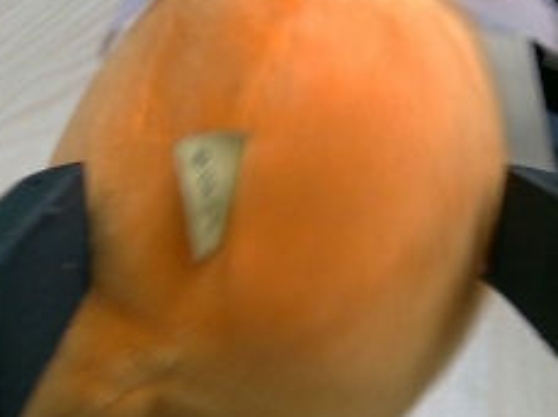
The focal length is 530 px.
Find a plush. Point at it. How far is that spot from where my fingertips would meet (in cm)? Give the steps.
Where the fingertips would meet: pixel (291, 167), depth ~ 11.2 cm
Plush: pixel (268, 343), depth ~ 8.2 cm
Forward = object depth - fingertip depth = 8.2 - 11.2 = -3.0 cm
Right of the fingertips ~ -0.6 cm
Down from the fingertips ~ 2.7 cm
Distance = sqrt(forward**2 + right**2 + down**2) = sqrt((-3.0)**2 + (-0.6)**2 + 2.7**2) = 4.1 cm
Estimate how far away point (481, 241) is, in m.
0.097
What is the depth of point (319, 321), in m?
0.082
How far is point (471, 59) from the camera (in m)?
0.100
